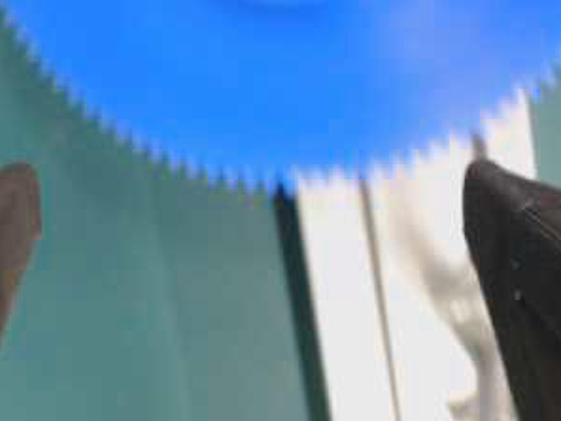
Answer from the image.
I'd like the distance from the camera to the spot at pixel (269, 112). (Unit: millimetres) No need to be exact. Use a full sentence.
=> The scene depth at the spot at pixel (269, 112) is 304 mm.
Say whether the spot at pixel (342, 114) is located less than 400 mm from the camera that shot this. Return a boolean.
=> true
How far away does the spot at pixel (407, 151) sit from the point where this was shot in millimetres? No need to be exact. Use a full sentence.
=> The camera sees the spot at pixel (407, 151) at a depth of 306 mm.
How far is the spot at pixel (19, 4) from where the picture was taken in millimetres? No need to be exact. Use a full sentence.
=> The scene depth at the spot at pixel (19, 4) is 305 mm.
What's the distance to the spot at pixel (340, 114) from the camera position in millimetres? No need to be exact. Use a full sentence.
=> The spot at pixel (340, 114) sits 303 mm from the camera.
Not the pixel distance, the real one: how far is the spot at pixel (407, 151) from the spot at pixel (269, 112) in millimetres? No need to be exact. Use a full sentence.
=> Measured in 3D, the distance from the spot at pixel (407, 151) to the spot at pixel (269, 112) is 37 mm.
